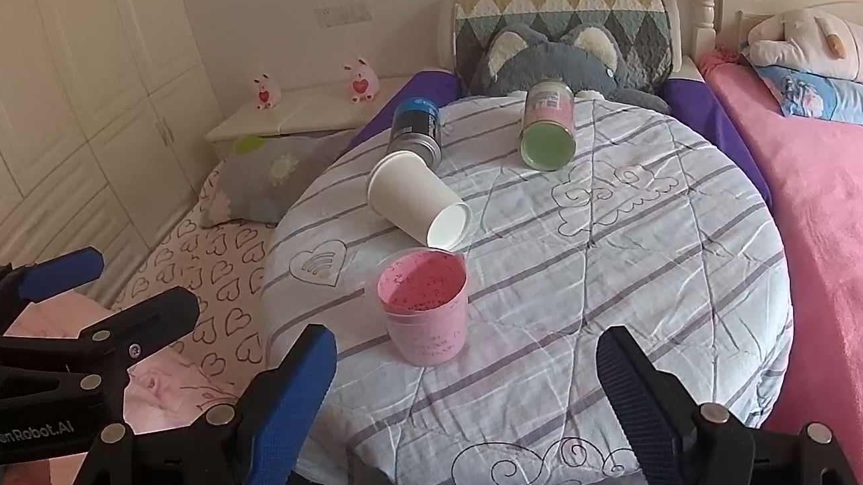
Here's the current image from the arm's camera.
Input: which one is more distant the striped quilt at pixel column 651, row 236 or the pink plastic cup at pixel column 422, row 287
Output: The striped quilt.
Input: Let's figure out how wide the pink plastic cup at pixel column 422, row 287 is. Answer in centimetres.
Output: 5.5 cm.
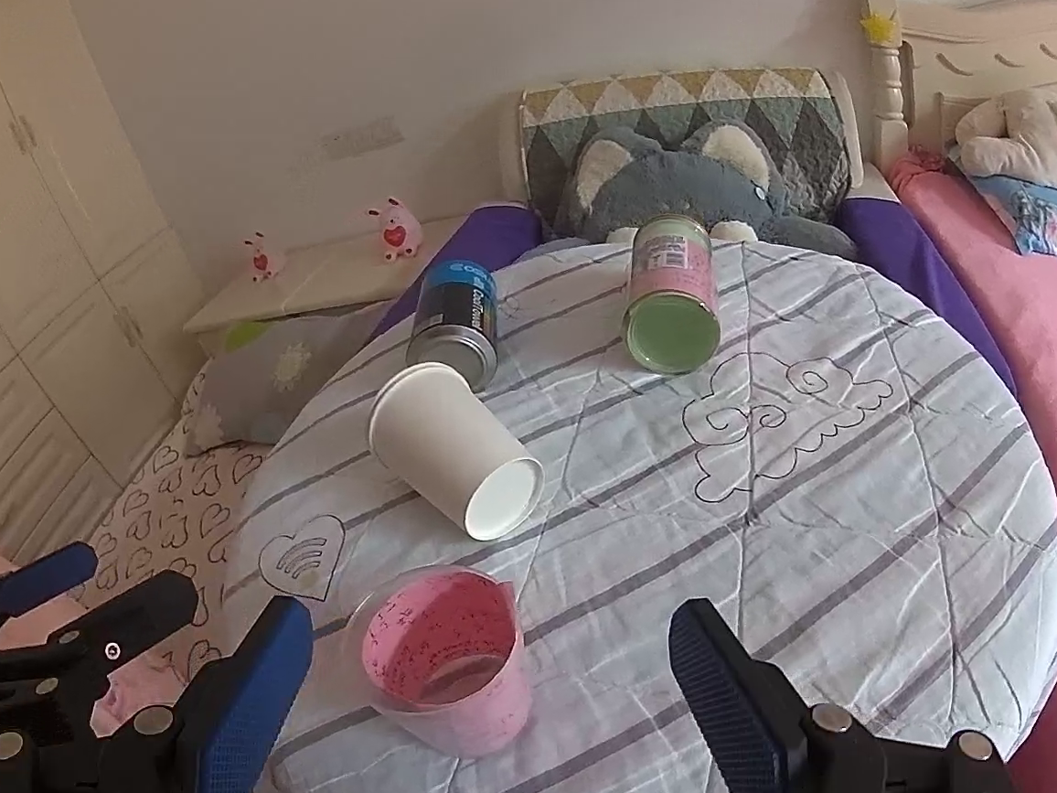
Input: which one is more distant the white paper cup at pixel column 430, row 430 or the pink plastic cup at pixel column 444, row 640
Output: The white paper cup.
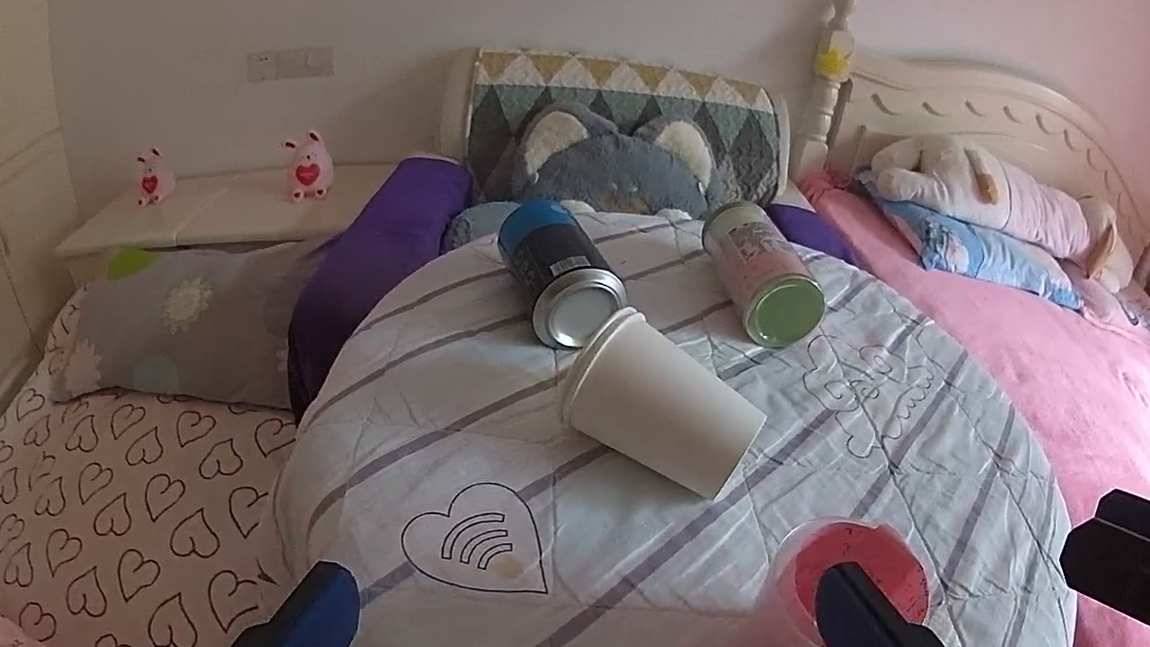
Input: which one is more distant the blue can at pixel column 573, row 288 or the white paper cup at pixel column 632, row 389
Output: The blue can.
